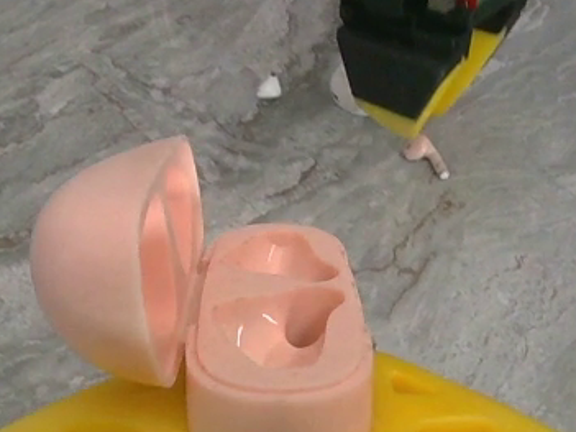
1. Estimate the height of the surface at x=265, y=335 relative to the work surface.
187 millimeters
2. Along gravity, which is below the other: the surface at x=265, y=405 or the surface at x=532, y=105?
The surface at x=532, y=105
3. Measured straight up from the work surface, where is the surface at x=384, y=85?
68 millimeters
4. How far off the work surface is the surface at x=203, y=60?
0 millimeters
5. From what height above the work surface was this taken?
253 millimeters
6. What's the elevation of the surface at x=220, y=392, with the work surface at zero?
196 millimeters
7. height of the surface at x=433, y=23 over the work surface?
99 millimeters
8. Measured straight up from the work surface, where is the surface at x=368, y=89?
63 millimeters
